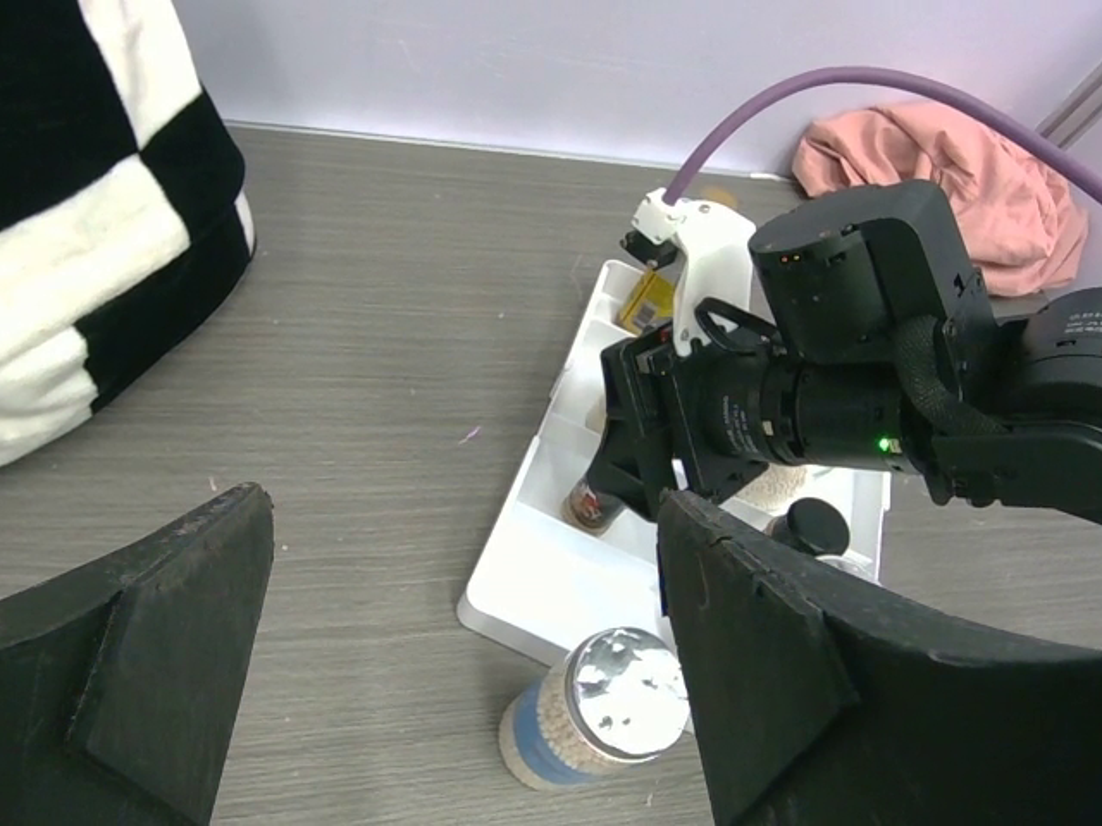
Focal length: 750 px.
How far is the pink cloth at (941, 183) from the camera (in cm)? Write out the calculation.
Actual size ≈ 31.0 cm
Edges: (821, 118), (1078, 258)
Size in the image = √((1078 − 821)² + (258 − 118)²) = 293 px
Depth = focal length × actual size / size in the image = 750 × 31.0 / 293 = 79.4 cm
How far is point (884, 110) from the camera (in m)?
0.770
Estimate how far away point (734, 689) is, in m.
0.105
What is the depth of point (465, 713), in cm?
45.7
